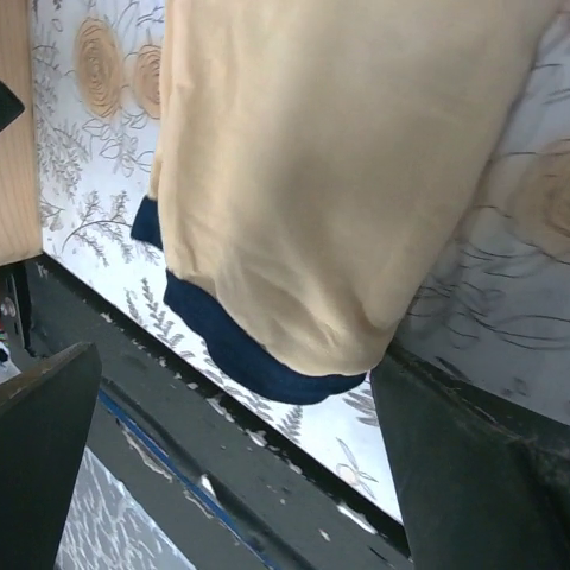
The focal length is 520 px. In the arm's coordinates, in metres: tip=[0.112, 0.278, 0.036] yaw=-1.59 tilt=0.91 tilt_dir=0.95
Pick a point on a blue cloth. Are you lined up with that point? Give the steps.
Blue cloth: at (240, 356)
Where the gripper would land if lowered straight down: (233, 354)
Offset right in the image ≈ 0.005 m
Offset up in the image ≈ 0.002 m
Image right, in the arm's axes = (cos(yaw), sin(yaw)) = (cos(-1.59), sin(-1.59)) = (-0.019, -1.000)
Image up, in the arm's axes = (-sin(yaw), cos(yaw)) = (1.000, -0.019)
Move = offset right * image right + offset up * image up = 0.005 * (-0.019, -1.000) + 0.002 * (1.000, -0.019) = (0.002, -0.005) m
Target = tip + move = (0.112, 0.278) + (0.002, -0.005) = (0.114, 0.273) m
Distance to move = sqrt(0.002^2 + (-0.005)^2) = 0.005 m
Lined up (within 0.02 m)? 0.005 < 0.02, so yes
